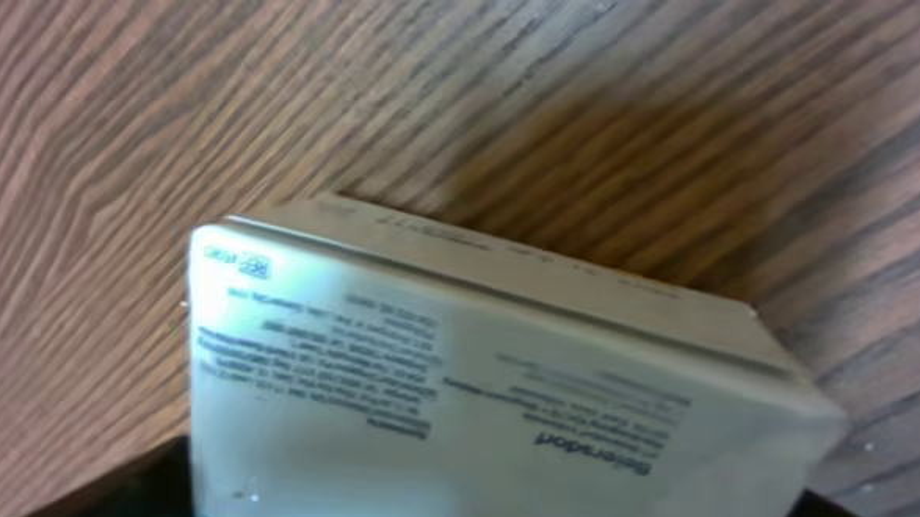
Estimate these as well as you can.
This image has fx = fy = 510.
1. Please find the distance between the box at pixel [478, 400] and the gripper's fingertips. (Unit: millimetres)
40
